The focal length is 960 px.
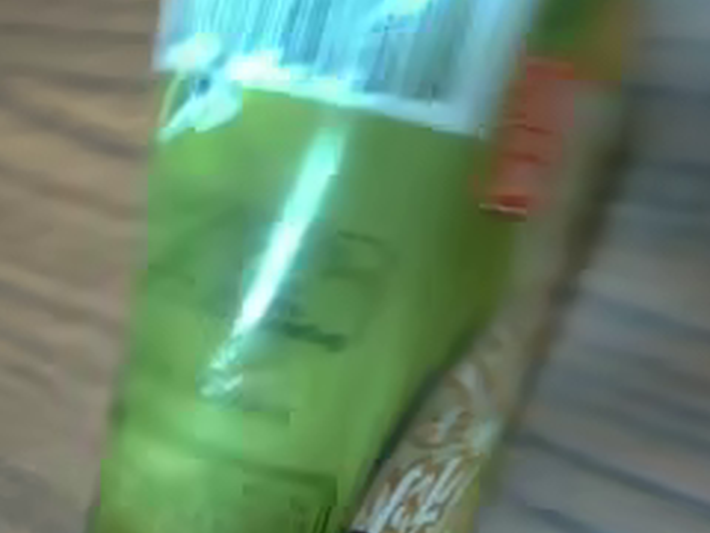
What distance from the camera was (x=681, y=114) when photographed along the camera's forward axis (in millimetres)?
140

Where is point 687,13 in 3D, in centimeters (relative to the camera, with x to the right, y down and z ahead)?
(4.3, -3.4, 13.8)

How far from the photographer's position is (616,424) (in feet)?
0.48

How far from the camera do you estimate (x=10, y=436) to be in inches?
6.90

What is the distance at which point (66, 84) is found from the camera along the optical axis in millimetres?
164

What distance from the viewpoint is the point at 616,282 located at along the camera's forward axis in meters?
0.14

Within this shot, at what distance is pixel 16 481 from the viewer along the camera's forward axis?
0.18 m

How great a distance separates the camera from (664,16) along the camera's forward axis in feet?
0.46

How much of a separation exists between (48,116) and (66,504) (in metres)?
0.07

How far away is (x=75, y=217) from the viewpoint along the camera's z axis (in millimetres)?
167

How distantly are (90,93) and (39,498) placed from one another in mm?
76

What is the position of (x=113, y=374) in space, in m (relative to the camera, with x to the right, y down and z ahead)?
(-0.043, 0.019, 0.167)

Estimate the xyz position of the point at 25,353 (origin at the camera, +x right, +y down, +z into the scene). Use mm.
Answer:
(-62, 17, 172)

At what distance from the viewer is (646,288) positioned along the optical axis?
14.3cm
